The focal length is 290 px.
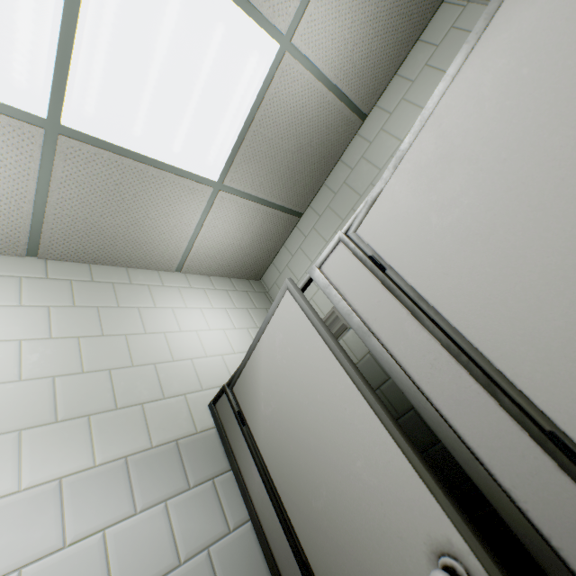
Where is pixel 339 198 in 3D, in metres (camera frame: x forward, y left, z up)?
(2.65, -0.48, 0.82)

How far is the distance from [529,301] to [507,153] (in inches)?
15.2

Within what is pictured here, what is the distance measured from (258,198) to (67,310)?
64.0 inches

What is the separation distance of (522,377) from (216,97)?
6.77 feet

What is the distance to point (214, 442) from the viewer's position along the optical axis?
5.49ft

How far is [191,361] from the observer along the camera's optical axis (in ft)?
6.57

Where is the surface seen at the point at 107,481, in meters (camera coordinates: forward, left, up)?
(1.29, 0.81, -0.86)

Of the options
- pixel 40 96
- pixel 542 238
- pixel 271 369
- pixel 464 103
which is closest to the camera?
pixel 542 238

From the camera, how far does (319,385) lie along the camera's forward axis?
41.9 inches

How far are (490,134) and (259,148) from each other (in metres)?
1.73

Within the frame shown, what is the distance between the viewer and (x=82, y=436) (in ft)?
4.45

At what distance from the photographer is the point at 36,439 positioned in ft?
4.14

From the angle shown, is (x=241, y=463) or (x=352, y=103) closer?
(x=241, y=463)

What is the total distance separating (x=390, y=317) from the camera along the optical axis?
3.31 feet

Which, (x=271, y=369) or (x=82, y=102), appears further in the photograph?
(x=82, y=102)

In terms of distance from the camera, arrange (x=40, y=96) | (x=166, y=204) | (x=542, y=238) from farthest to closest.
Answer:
(x=166, y=204) > (x=40, y=96) > (x=542, y=238)

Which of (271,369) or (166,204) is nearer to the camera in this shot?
(271,369)

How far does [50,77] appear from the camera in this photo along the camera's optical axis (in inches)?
54.7

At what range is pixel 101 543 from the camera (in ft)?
3.73

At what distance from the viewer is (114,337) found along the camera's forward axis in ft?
5.98

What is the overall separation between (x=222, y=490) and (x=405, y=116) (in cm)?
282

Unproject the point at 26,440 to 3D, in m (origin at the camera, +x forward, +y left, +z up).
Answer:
(1.24, 1.13, -0.66)

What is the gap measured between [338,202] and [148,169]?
1582mm
